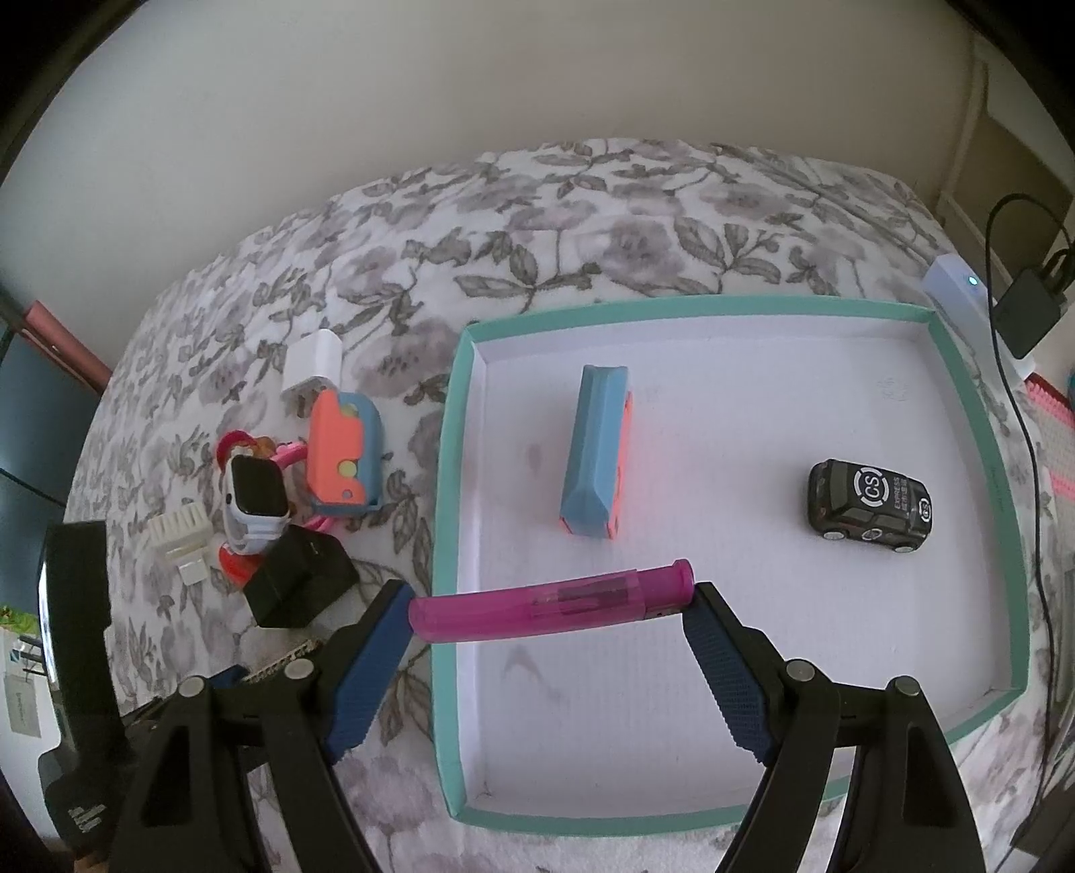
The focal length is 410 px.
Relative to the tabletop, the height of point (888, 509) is 0.030 metres.
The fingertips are 0.048 metres off the tabletop.
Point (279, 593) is 0.038 metres above the tabletop.
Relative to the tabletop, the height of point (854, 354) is 0.000 metres.
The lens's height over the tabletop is 0.179 metres.
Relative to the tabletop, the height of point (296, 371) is 0.024 metres.
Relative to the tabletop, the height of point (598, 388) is 0.042 metres.
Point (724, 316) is 0.016 metres above the tabletop.
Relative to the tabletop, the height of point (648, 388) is 0.000 metres.
